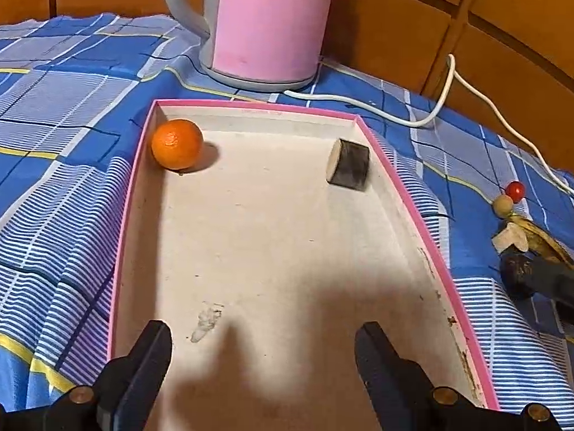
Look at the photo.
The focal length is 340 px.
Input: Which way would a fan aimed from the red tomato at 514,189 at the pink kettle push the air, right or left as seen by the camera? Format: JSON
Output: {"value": "left"}
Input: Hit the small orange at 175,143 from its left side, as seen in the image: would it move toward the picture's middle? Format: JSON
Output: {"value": "yes"}
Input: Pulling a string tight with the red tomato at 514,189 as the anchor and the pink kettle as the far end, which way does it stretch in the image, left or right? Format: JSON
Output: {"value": "left"}
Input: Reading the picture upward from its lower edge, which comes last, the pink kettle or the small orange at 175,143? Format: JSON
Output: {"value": "the pink kettle"}
